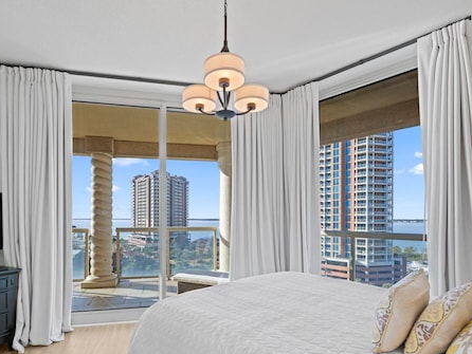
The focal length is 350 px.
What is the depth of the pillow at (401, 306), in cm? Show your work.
Edges: (424, 270), (374, 351)
True size ~ 33.1 cm
Apparent size = sqrt((424 - 374)**2 + (351 - 270)**2) = 95 px
Depth = focal length * true size / apparent size = 350 * 33.1 / 95 = 121.9 cm
